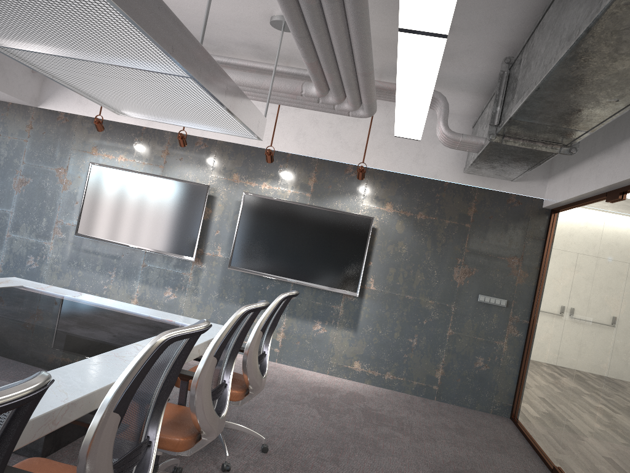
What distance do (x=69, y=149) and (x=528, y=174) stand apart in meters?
5.75

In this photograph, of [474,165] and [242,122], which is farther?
[474,165]

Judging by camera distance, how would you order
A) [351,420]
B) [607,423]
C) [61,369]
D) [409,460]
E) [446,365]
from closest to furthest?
1. [61,369]
2. [607,423]
3. [409,460]
4. [351,420]
5. [446,365]

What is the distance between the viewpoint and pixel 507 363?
626 cm

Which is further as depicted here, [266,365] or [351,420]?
[351,420]

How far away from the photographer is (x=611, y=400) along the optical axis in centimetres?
386

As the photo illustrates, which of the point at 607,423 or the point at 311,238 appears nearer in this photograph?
the point at 607,423

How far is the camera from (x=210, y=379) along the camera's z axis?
8.56 ft

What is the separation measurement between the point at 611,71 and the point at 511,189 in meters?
3.63

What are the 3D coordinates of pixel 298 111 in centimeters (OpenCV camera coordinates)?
(-21, -154, 672)

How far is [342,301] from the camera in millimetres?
6550

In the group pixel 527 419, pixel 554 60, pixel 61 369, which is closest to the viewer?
pixel 61 369

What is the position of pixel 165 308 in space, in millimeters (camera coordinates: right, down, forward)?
(-1881, 900, 6850)

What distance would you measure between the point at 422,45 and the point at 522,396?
481cm

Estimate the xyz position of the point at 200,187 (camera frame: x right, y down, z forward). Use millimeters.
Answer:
(-1414, -603, 6722)

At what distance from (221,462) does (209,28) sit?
3.92m

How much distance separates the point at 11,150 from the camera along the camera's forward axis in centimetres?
723

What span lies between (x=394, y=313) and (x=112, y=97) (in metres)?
3.90

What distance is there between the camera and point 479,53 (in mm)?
4582

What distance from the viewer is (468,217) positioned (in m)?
6.39

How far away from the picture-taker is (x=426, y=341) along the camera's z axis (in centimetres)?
640

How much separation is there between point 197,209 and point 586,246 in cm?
431

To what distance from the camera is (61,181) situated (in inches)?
280
